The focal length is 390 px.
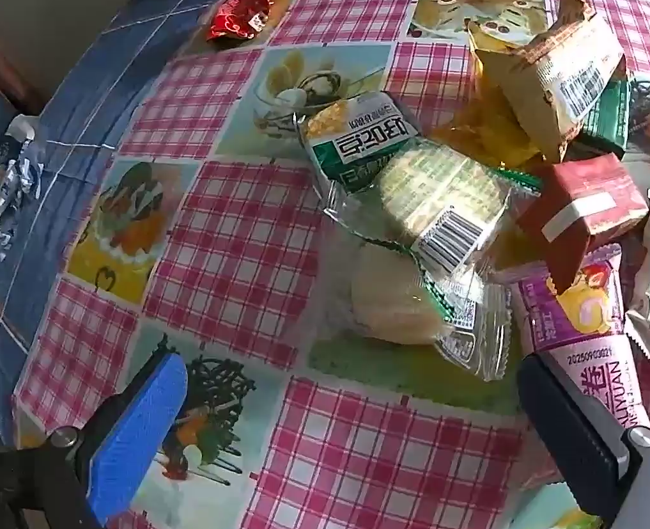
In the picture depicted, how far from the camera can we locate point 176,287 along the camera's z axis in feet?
0.816

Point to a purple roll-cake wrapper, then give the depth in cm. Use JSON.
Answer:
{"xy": [575, 320], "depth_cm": 13.6}

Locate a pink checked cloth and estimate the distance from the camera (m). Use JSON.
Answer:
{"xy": [383, 490], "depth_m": 0.166}

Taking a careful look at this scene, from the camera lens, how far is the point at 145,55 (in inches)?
15.70

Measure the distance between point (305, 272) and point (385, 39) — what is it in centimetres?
19.7

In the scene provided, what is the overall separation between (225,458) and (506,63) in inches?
9.89

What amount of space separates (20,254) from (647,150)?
1.877ft

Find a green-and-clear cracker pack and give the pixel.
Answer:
(401, 180)

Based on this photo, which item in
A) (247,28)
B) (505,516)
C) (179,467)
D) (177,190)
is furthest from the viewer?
(247,28)

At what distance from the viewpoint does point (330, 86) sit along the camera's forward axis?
0.889 feet

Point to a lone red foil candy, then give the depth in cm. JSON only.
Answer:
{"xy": [240, 12], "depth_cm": 30.5}

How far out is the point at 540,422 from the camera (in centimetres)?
8.3

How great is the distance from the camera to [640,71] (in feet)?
0.624

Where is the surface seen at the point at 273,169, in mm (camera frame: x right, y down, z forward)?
(-35, -64, 257)

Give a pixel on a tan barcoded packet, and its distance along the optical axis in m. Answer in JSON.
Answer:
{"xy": [557, 76], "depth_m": 0.143}

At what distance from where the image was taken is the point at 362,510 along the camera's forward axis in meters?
0.165

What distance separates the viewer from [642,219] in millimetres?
149

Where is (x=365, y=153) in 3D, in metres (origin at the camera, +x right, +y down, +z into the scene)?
(0.022, -0.060, 0.206)

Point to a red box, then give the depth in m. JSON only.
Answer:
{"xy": [584, 204], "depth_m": 0.143}

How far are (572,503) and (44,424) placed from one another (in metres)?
0.370

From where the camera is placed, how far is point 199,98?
1.041 ft

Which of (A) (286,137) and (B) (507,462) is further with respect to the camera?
(A) (286,137)

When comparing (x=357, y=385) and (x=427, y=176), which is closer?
(x=427, y=176)
